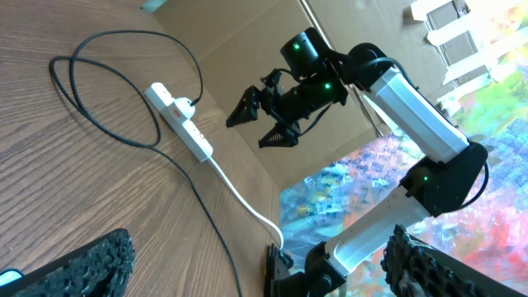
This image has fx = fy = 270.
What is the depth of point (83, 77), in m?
0.442
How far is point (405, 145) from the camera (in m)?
1.026
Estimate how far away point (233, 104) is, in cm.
99.9
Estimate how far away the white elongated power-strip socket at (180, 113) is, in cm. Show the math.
Actual span ≈ 20.3 cm
Edges: (155, 82), (212, 152)
Apparent span = √((212 - 155)² + (152 - 82)²) = 90 px
Distance from the camera = focal length × actual span / apparent span = 270 × 20.3 / 90 = 60.9 cm
